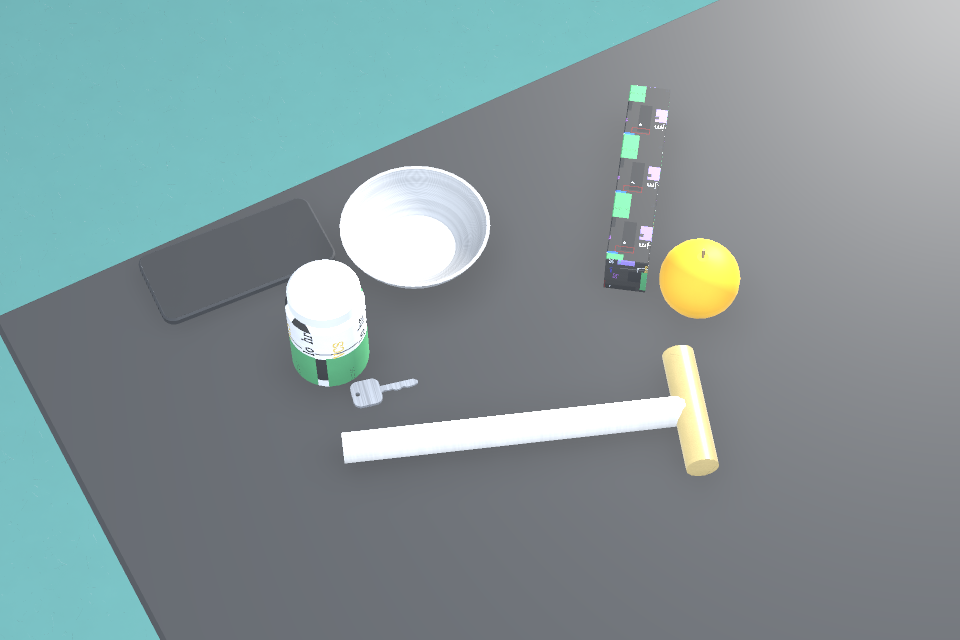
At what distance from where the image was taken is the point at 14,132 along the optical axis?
2982 mm

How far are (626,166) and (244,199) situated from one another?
1236mm

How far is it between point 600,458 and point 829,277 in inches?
10.70

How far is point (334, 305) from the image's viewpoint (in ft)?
5.295

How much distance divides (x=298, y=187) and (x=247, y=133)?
119.5 cm

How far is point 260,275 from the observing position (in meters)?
1.745

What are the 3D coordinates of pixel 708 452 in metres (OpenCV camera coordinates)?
(0.183, 0.106, 1.625)

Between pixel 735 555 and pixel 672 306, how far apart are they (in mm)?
227

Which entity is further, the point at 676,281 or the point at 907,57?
the point at 907,57

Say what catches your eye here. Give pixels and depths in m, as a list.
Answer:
- key [375,391]: 1.685 m
- box [637,189]: 1.753 m

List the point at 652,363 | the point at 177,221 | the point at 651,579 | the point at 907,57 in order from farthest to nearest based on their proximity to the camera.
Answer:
the point at 177,221 > the point at 907,57 > the point at 652,363 > the point at 651,579

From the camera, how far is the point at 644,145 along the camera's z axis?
178.0 cm

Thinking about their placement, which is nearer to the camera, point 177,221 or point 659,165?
point 659,165

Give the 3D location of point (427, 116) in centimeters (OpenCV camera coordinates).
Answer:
(-7.7, -30.0, 299.7)

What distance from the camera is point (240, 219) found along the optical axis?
1.779 metres

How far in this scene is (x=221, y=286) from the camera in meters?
1.738

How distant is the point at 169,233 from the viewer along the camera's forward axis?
287.8cm

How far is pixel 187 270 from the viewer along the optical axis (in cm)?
174.8
